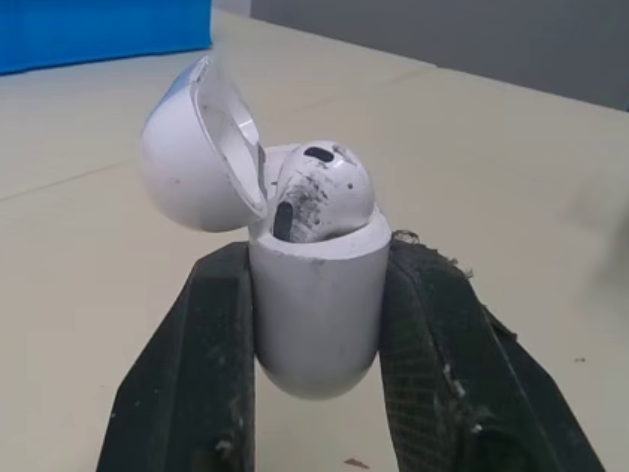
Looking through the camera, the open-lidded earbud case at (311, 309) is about 7.9 cm away.
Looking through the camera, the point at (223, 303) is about 7.3 cm away.
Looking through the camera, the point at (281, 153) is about 8.2 cm away.
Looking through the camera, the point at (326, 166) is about 7.8 cm away.
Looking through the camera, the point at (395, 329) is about 8.0 cm away.
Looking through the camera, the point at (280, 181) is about 7.9 cm away.
